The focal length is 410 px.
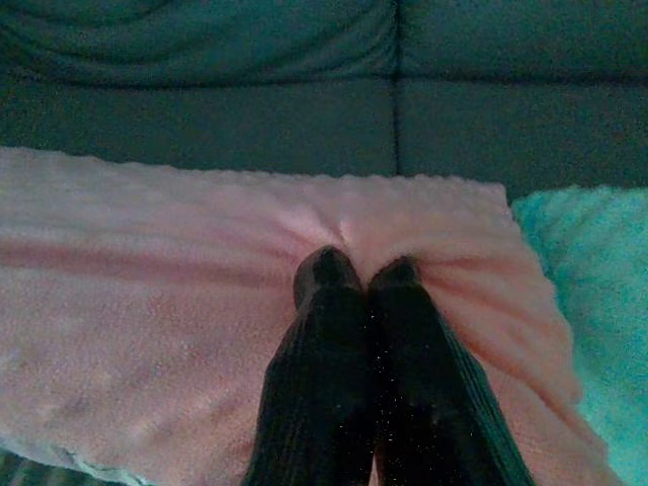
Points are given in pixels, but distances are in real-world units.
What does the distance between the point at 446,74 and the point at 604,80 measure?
16.4 cm

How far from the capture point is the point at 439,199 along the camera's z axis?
14.1 centimetres

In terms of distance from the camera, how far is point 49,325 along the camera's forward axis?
0.097m

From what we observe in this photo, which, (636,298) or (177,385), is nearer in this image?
(177,385)

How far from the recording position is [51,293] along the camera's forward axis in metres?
0.102

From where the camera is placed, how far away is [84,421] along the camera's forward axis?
0.089m

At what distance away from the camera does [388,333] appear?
0.069 metres

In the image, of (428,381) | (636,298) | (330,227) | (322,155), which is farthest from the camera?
(322,155)

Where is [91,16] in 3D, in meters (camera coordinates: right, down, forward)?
(-0.237, -0.226, 0.410)

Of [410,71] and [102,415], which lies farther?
[410,71]

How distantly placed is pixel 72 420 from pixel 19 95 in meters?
0.498

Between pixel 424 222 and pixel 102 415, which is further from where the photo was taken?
pixel 424 222

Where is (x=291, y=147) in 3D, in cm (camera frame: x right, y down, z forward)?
(-3.2, -8.8, 39.1)

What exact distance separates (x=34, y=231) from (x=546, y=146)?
400 millimetres

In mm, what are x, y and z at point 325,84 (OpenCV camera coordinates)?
(1, -171, 450)

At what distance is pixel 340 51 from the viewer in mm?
443

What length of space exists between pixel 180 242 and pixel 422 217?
0.071 meters

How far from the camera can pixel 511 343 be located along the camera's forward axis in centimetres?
10.5

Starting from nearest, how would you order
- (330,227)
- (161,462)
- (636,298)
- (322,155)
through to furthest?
(161,462)
(330,227)
(636,298)
(322,155)

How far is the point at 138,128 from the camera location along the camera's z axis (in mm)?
410

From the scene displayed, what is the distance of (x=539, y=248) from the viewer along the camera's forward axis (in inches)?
11.23

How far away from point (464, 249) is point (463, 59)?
0.398m

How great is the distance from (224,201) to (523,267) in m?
0.098
